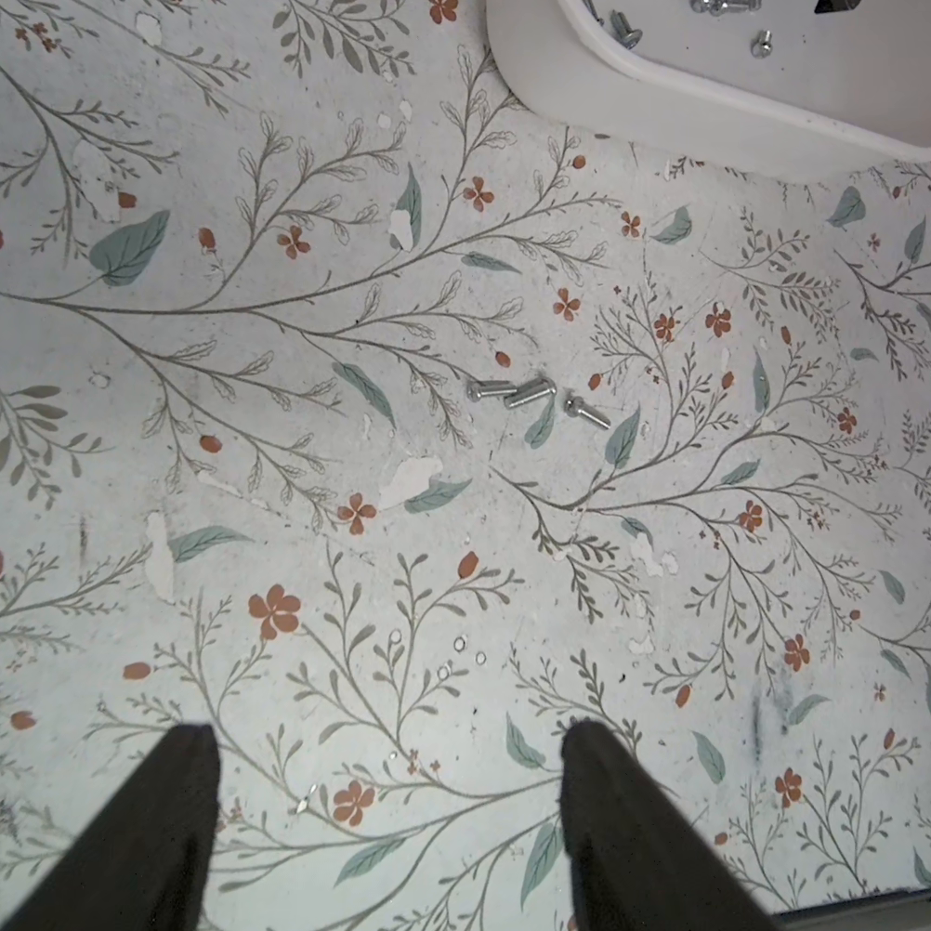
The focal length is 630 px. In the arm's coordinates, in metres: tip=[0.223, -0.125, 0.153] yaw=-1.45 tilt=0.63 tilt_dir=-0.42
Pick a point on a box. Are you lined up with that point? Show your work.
Box: pixel (709, 100)
Where the gripper would land if it went straight down: (261, 574)
Offset right in the picture ≈ 0.158 m
Offset up in the picture ≈ 0.168 m
Picture right, in the arm's axes = (cos(yaw), sin(yaw)) = (cos(-1.45), sin(-1.45)) = (0.121, -0.993)
Picture up, in the arm's axes = (-sin(yaw), cos(yaw)) = (0.993, 0.121)
Move = offset right × picture right + offset up × picture up = 0.158 × (0.121, -0.993) + 0.168 × (0.993, 0.121) = (0.186, -0.137) m
Target = tip + move = (0.223, -0.125) + (0.186, -0.137) = (0.409, -0.262) m
Distance to move = √(0.186² + (-0.137)²) = 0.231 m
Lined up (within 0.02 m)? 0.231 ≥ 0.02, so no
